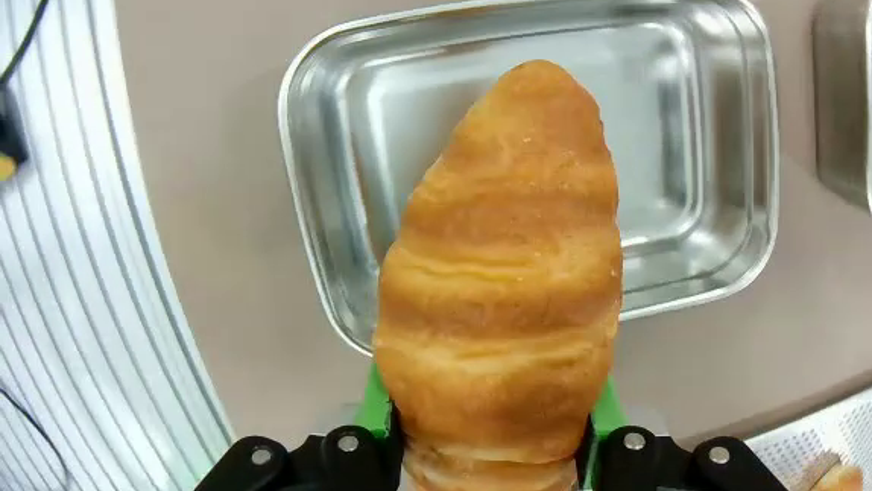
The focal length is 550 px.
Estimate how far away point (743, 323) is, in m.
0.29
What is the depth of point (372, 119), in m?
0.23
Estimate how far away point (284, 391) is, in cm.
27.0
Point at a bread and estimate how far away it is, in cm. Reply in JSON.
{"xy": [502, 280], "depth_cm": 10.5}
